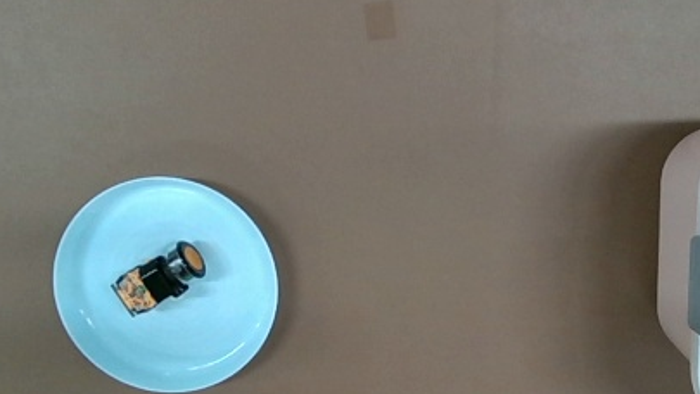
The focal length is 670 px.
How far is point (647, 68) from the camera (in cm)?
55.1
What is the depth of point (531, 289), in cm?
58.2
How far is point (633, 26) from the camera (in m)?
0.545
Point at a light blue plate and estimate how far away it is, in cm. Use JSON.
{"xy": [182, 346], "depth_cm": 57.8}
